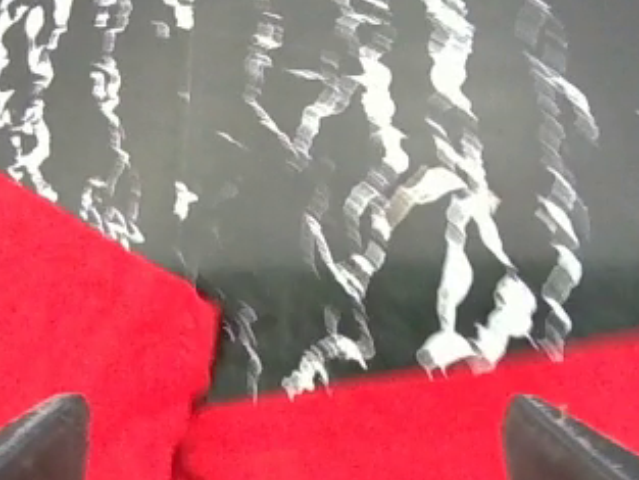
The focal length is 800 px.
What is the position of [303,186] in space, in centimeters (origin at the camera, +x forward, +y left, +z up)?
(37.5, 0.8, 2.4)

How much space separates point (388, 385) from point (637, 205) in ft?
0.435

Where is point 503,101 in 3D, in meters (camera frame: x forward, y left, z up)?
(0.369, -0.082, 0.062)

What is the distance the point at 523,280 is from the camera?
350 mm

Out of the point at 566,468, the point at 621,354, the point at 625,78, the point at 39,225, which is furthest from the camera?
the point at 39,225

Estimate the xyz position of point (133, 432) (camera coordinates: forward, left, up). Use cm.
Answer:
(36.0, 8.6, -8.8)

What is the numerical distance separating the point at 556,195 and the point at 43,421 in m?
0.277

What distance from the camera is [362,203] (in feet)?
1.209

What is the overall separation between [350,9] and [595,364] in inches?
7.81

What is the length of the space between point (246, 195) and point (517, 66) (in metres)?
0.137

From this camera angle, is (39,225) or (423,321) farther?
(39,225)

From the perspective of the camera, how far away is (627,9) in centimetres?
36.9

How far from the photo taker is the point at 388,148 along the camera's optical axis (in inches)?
14.67

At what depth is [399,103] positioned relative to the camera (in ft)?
1.235

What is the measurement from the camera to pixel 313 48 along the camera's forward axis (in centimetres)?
38.9

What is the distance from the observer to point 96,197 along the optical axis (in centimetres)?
39.0

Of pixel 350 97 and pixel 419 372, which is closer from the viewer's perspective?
pixel 419 372

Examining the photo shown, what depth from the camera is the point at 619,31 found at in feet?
1.206

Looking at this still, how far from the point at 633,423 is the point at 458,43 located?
18.6 centimetres

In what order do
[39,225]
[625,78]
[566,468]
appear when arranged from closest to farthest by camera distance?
[566,468] → [625,78] → [39,225]

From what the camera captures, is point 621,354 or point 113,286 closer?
point 621,354

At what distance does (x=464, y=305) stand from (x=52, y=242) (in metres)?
0.199

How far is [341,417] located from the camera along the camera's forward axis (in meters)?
0.347
